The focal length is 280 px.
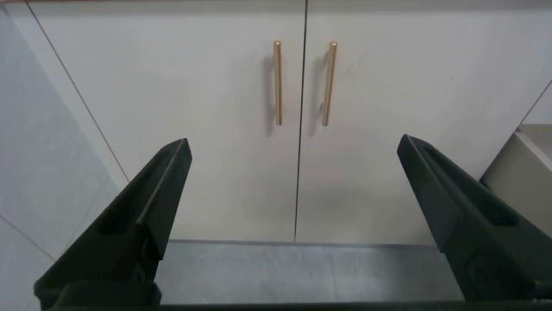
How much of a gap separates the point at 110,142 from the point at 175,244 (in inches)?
18.69

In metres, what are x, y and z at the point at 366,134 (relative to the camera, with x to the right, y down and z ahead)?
(0.169, -0.042, 0.527)

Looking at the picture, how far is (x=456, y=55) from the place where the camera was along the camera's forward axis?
420 millimetres

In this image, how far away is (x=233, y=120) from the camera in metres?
0.51

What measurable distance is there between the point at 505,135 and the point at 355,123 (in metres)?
0.29

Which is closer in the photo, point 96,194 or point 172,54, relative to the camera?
point 172,54

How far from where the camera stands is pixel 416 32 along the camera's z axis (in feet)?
1.30

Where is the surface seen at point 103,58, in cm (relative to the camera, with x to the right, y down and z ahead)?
(-25.7, -14.9, 43.1)

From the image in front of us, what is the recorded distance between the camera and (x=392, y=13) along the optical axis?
379mm

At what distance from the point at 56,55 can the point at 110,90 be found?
8.3 cm

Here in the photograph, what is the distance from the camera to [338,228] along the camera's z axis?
29.59 inches

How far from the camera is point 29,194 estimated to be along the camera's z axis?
45.1cm

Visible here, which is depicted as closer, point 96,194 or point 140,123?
point 140,123

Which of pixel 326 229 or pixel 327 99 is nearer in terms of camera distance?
pixel 327 99

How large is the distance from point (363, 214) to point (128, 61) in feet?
1.95

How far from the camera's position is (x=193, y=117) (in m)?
0.51

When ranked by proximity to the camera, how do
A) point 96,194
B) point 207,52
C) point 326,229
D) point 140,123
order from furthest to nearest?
point 326,229 > point 96,194 > point 140,123 > point 207,52

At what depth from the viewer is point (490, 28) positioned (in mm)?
392

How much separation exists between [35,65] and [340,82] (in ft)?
1.55

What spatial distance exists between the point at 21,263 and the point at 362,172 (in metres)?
0.61

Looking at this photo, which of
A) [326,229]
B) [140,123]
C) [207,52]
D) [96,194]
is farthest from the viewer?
[326,229]

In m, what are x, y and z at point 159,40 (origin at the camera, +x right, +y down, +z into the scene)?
(-0.165, -0.167, 0.410)

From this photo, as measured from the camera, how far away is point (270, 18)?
38.7 cm
